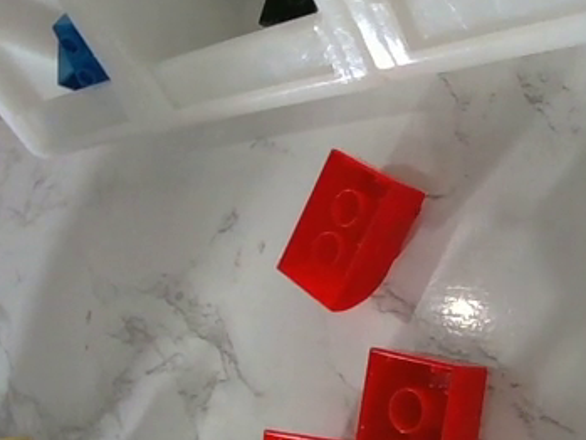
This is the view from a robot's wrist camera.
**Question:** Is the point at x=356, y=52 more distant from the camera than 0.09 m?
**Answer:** yep

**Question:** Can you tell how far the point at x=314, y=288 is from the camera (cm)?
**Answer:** 22 cm.

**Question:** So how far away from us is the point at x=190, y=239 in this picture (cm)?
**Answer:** About 32 cm.

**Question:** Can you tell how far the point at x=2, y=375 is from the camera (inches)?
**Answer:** The point at x=2, y=375 sits about 17 in away.

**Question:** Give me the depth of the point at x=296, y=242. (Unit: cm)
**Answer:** Close to 23 cm.

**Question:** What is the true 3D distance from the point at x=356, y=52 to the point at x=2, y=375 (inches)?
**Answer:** Looks like 13 in.

